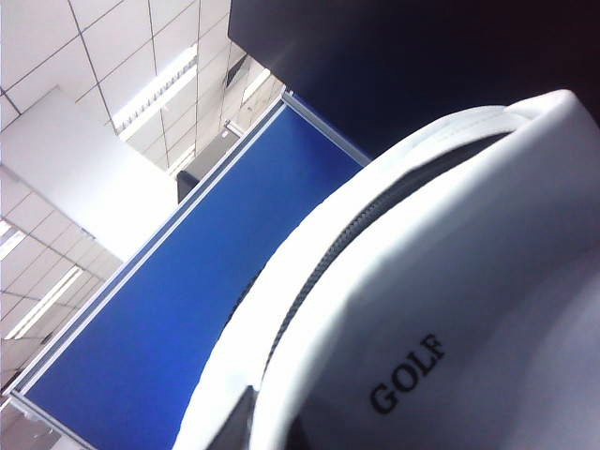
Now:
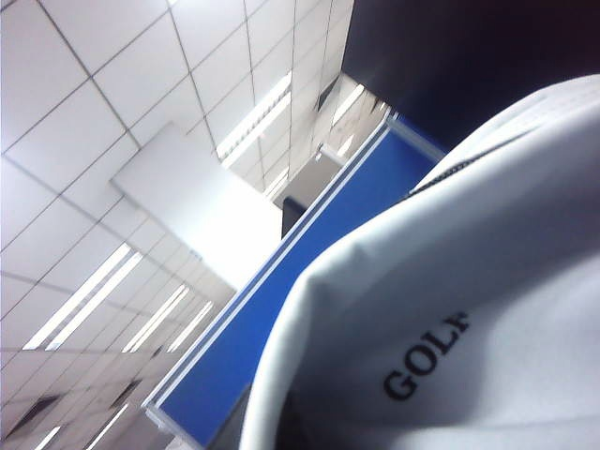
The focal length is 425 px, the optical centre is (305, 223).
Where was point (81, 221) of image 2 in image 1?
out of view
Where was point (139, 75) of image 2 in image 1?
[19, 31]
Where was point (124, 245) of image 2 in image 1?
[2, 222]
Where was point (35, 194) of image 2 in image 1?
out of view
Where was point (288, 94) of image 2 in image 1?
[194, 66]
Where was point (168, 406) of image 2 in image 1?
[35, 392]
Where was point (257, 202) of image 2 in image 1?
[156, 178]
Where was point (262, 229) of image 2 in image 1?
[162, 207]
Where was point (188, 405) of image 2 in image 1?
[60, 390]
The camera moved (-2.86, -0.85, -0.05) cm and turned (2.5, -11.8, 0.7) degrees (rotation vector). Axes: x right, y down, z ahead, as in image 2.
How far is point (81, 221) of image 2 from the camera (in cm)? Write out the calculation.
In image 1: out of view, so can't triangulate
Depth by eye ≈ 208.5 cm
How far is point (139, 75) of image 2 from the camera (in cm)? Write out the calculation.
In image 1: (19, 31)
Lens distortion: small
With the camera's turn undone = (19, 31) rotated by (-2.5, 11.8, -0.7) degrees = (134, 74)
Shift in x = 134 - 139 = -5 px, too small to triangulate
Depth by eye ≈ 186.4 cm
